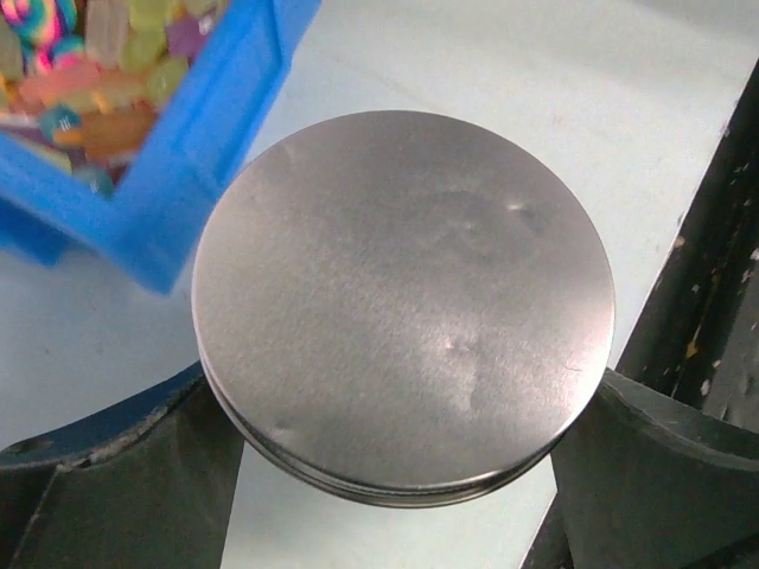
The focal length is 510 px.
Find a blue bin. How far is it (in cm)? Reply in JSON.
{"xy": [30, 198], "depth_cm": 12.8}
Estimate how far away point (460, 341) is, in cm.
9.2
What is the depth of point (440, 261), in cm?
9.8
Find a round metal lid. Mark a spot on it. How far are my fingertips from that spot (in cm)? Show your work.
Where the fingertips would meet: at (401, 346), depth ≈ 14.9 cm
Round metal lid: at (403, 295), depth ≈ 9.5 cm
Forward = object depth - fingertip depth = 9.5 - 14.9 = -5.4 cm
Right of the fingertips ≈ 0.1 cm
Down from the fingertips ≈ -1.6 cm
Total distance = sqrt(forward^2 + right^2 + down^2) = sqrt((-5.4)^2 + 0.1^2 + (-1.6)^2) = 5.6 cm
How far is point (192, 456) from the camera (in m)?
0.098
